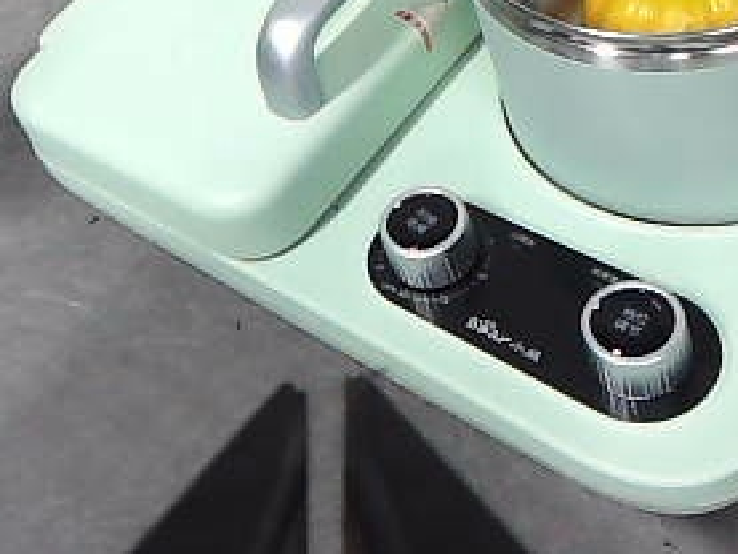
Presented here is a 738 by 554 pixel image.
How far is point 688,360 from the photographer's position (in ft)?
1.29

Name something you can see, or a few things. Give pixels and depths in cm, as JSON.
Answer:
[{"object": "dials", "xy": [638, 328], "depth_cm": 39.1}]

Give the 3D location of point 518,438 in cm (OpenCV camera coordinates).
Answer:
(4.9, 5.3, 40.9)

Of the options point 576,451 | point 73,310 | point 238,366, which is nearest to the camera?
point 576,451

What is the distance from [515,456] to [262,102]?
16.5cm

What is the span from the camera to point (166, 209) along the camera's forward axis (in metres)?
0.47

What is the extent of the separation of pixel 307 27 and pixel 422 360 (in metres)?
0.13

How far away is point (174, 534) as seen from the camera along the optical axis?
93 millimetres

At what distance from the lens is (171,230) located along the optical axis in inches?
18.97

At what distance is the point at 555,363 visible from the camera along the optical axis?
1.340ft

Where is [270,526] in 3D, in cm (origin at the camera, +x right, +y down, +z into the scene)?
(-0.8, 1.9, 9.4)

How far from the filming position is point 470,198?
1.506ft

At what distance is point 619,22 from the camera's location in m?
0.43

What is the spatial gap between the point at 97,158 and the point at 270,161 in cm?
8.1

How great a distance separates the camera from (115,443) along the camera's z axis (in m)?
0.50

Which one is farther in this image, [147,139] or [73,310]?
[73,310]

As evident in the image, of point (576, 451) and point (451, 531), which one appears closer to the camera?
point (451, 531)

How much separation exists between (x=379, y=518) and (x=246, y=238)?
366mm
